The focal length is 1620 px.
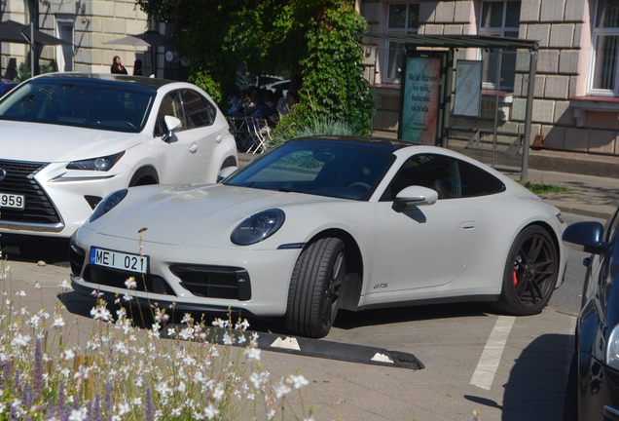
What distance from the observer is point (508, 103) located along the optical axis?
2928cm

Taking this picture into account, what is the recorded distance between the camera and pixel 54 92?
1668cm

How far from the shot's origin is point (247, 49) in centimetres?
4044

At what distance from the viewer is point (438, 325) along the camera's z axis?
39.2 ft

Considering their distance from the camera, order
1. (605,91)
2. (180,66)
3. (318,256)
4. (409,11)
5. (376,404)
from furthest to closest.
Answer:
1. (180,66)
2. (409,11)
3. (605,91)
4. (318,256)
5. (376,404)

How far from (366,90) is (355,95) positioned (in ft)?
2.06

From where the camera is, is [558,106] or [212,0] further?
[212,0]

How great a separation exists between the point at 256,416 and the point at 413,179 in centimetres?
497

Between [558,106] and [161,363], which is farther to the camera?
[558,106]

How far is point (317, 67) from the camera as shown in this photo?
37096 millimetres

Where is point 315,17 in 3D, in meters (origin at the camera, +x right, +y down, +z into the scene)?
(0.15, -4.47, 37.59)

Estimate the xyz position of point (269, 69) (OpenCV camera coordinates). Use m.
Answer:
(-1.02, -3.56, 41.04)

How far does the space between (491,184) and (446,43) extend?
17309 millimetres

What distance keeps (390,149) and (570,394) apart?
510cm

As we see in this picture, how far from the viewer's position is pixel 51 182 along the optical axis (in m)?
13.6

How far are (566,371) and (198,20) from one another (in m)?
34.0

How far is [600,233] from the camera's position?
26.9 ft

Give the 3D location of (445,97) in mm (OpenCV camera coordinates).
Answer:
(2588, -2143, 30932)

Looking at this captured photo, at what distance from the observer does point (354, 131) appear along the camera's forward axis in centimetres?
3514

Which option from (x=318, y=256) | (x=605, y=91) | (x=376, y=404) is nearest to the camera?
(x=376, y=404)

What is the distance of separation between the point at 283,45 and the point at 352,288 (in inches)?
1141

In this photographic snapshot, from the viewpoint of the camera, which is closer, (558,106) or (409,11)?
(558,106)

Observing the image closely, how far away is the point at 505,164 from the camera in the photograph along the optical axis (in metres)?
30.2
